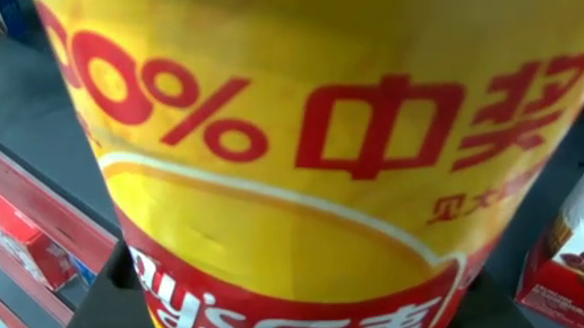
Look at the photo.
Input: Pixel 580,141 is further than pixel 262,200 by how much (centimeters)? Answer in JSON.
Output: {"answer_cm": 29}
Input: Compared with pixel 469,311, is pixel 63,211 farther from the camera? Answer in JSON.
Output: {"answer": true}
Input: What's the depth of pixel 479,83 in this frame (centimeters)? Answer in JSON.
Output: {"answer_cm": 4}
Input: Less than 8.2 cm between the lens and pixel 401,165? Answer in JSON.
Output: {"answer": true}
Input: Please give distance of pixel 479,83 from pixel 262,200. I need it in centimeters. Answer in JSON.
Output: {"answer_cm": 2}
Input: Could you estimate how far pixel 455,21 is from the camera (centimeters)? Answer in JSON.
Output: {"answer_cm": 4}
